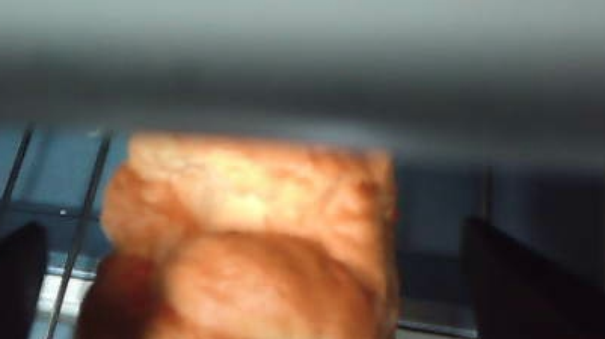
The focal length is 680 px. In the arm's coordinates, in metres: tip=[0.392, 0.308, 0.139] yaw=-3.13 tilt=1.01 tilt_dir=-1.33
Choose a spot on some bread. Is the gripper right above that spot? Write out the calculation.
Bread: pixel (249, 309)
Spot straight below the gripper: (258, 242)
Error right in the image ≈ 0.006 m
Error up in the image ≈ -0.017 m
Image right, in the arm's axes = (cos(yaw), sin(yaw)) = (cos(-3.13), sin(-3.13)) = (-1.000, -0.012)
Image up, in the arm's axes = (-sin(yaw), cos(yaw)) = (0.012, -1.000)
Move = error right × image right + error up × image up = 0.006 × (-1.000, -0.012) + (-0.017) × (0.012, -1.000) = (-0.006, 0.017) m
Target = tip + move = (0.392, 0.308) + (-0.006, 0.017) = (0.386, 0.325) m
Length of the move = √((-0.006)² + 0.017²) = 0.018 m
Lined up (within 0.02 m)? 0.018 < 0.02, so yes
